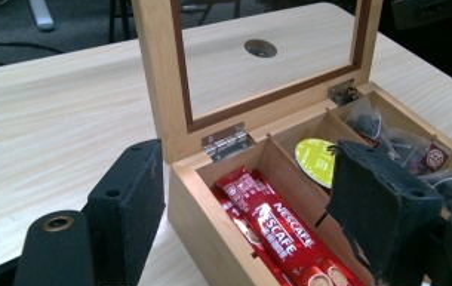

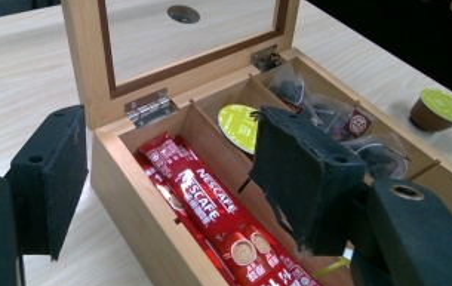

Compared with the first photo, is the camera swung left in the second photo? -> no
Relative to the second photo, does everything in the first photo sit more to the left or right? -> right
